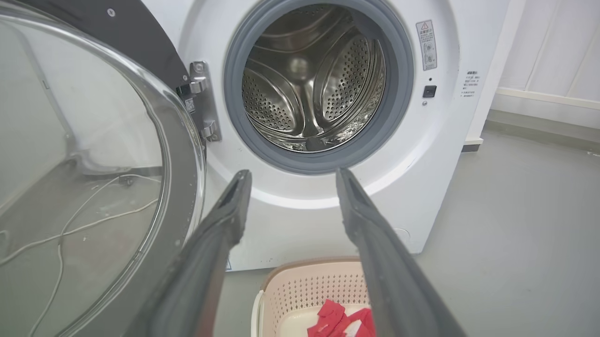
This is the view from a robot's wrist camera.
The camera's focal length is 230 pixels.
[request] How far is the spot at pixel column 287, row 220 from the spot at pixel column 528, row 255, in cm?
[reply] About 74.4 centimetres.
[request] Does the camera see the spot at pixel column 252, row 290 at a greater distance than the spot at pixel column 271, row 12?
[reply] Yes.
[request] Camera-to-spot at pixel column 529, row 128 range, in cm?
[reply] About 132.1 centimetres.
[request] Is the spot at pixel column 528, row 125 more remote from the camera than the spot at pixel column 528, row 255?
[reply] Yes.
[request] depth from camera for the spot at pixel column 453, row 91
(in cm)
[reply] About 41.5 centimetres.
